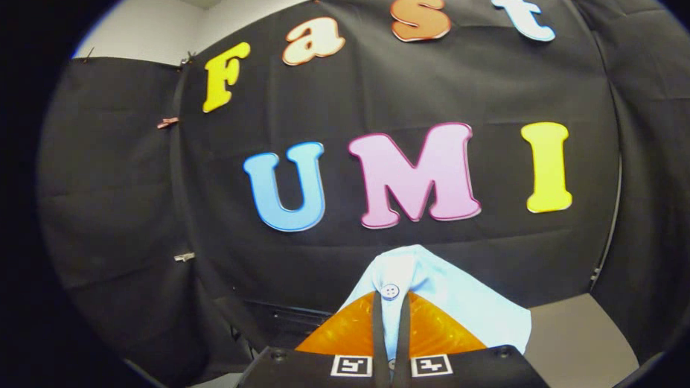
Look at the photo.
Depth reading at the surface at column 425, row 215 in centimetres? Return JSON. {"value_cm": 66.5}
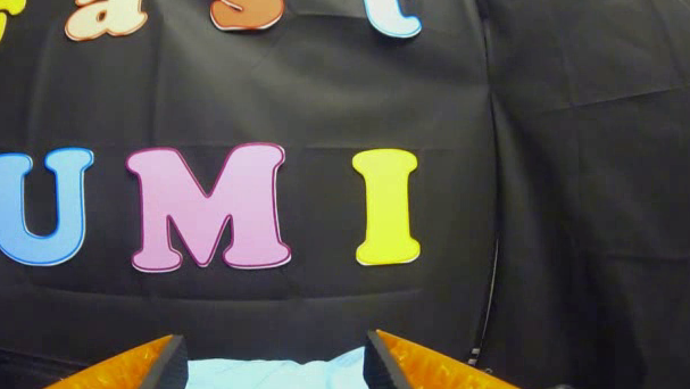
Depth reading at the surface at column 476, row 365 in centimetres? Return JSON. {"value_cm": 93.7}
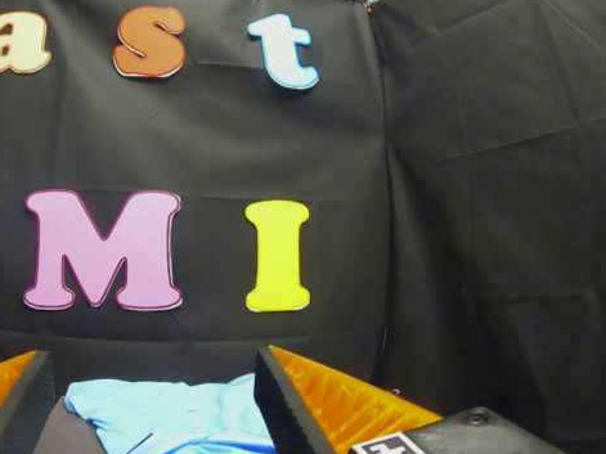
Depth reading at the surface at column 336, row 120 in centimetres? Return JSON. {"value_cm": 112.6}
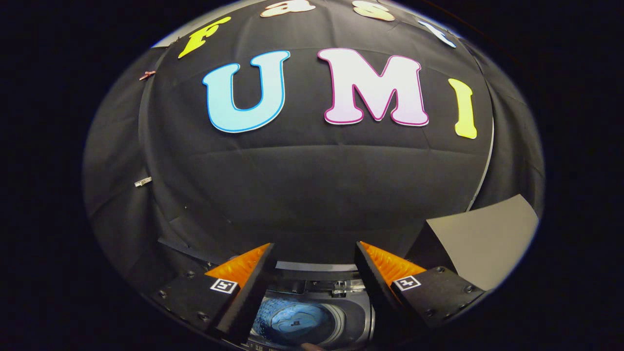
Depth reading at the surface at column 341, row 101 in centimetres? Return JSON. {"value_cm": 40.0}
